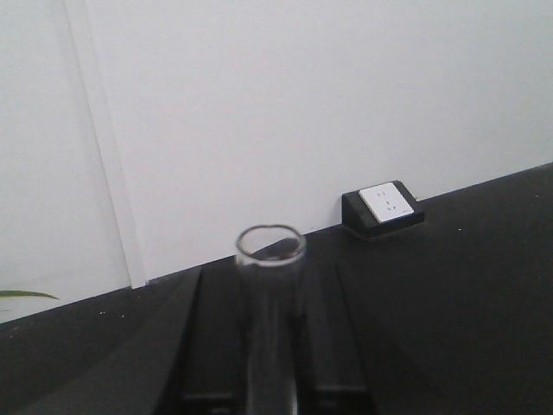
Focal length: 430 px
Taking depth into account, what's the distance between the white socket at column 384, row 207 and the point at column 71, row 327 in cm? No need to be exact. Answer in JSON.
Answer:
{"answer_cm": 60}
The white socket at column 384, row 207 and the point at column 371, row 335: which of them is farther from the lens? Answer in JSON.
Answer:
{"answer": "white socket at column 384, row 207"}
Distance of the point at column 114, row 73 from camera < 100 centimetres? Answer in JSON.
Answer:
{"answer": true}
